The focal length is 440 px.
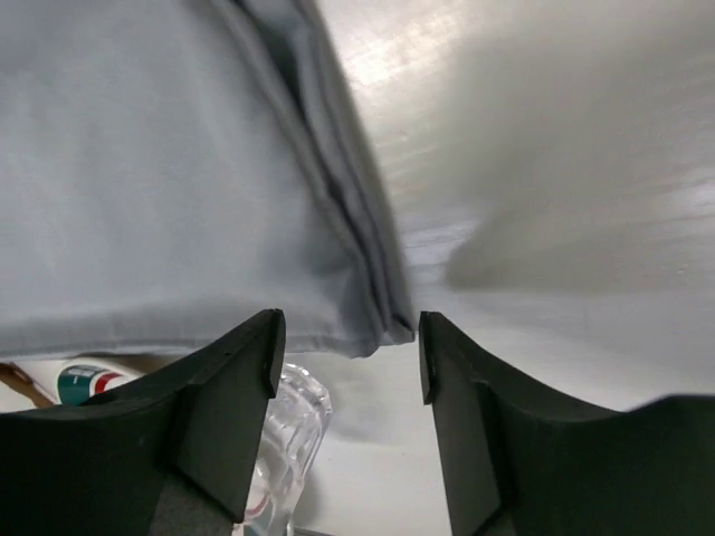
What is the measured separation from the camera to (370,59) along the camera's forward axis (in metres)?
0.124

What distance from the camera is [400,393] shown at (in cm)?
19.7

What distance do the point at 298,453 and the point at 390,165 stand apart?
140 mm

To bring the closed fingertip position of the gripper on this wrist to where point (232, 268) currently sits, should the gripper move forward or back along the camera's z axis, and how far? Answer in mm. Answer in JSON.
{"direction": "forward", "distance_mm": 36}

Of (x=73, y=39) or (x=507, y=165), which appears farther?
(x=73, y=39)

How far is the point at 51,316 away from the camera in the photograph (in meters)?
0.288

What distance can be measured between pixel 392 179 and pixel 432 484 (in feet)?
0.547

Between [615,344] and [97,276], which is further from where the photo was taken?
[97,276]

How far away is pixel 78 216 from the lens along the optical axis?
0.214m

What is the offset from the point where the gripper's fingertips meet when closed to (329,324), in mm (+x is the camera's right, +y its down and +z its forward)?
(-9, 4, 19)

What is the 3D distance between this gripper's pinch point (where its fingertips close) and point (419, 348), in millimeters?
31

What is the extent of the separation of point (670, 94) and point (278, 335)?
5.08 inches

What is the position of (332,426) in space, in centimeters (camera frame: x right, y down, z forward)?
(-1.9, 8.6, 23.4)

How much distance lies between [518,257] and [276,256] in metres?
0.087

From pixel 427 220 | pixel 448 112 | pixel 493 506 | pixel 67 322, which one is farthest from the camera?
pixel 67 322

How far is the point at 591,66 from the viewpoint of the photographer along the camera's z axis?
0.104 m

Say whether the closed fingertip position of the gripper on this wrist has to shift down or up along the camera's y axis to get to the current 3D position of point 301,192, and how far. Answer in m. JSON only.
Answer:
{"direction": "up", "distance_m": 0.043}

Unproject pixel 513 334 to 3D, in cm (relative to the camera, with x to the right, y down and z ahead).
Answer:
(5.2, 2.5, 15.5)

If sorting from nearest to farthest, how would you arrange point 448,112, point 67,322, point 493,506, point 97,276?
1. point 493,506
2. point 448,112
3. point 97,276
4. point 67,322

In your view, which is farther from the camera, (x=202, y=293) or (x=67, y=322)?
(x=67, y=322)

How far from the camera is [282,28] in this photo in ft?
0.407

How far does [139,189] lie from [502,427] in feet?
0.580

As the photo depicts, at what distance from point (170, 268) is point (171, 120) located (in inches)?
3.05

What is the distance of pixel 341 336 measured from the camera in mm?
167

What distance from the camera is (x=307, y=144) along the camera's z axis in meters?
0.136

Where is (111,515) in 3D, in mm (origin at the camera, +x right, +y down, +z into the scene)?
(-36, 35, 60)

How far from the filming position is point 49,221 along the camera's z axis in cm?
22.7
